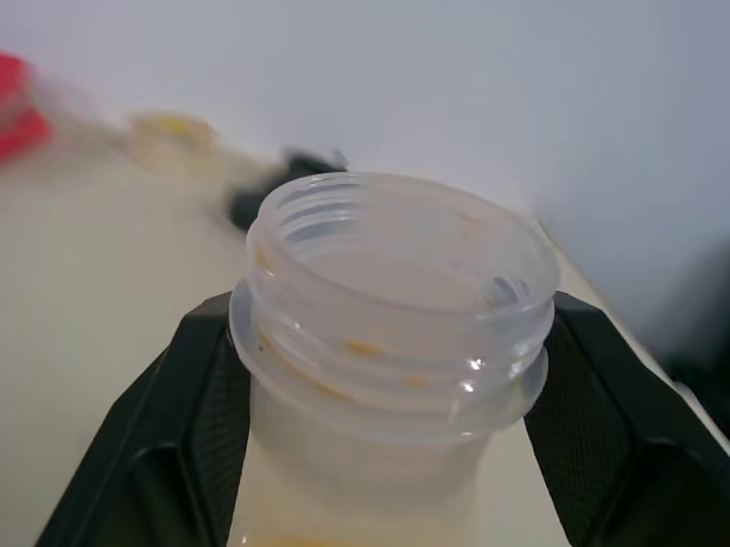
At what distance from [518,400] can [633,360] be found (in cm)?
1.7

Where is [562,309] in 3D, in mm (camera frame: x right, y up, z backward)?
(33, -6, -78)

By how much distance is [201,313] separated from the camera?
75 mm

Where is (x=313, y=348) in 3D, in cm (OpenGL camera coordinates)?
(-0.7, -1.0, -6.5)

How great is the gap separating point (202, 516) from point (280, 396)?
19mm

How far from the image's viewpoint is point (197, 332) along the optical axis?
0.070m

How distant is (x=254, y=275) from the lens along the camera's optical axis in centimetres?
7.2

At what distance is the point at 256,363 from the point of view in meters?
0.067

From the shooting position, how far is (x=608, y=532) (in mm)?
66

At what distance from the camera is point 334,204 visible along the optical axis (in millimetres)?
86

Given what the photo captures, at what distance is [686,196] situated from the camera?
82.4cm

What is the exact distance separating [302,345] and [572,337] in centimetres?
4.1

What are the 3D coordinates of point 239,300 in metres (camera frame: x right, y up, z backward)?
(-0.020, -0.004, -0.074)

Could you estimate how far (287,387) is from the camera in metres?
0.066

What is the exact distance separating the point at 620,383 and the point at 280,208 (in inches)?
2.30

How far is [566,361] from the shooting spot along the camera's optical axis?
0.072 m
